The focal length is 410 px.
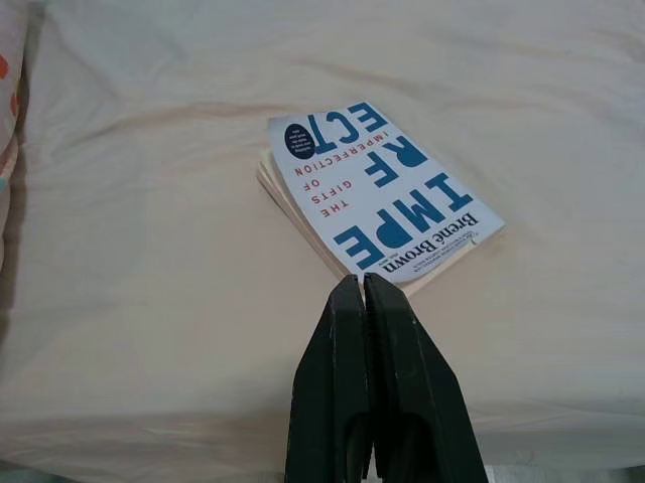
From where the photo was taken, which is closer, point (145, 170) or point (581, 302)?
point (581, 302)

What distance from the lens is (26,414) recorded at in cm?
34.3

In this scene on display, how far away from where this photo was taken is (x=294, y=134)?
1.221ft

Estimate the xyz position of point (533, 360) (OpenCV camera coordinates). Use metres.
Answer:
(0.156, 0.093, 0.303)

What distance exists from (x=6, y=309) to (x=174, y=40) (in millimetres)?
394

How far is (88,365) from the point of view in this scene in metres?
0.349

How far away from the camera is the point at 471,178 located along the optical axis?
0.381m

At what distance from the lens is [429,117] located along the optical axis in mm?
429

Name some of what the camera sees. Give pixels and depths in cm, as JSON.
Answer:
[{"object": "book", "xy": [378, 191], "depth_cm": 36.6}]

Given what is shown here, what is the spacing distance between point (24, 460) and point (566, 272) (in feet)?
1.663

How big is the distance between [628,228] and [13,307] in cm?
55.3

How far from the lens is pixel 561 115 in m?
0.409

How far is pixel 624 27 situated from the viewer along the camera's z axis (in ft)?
1.505

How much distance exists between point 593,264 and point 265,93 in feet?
1.239

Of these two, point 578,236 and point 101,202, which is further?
point 101,202

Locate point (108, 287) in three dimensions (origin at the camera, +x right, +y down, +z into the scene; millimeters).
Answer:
(-202, 48, 381)

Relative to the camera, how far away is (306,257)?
1.207ft

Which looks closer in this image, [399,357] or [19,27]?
[399,357]
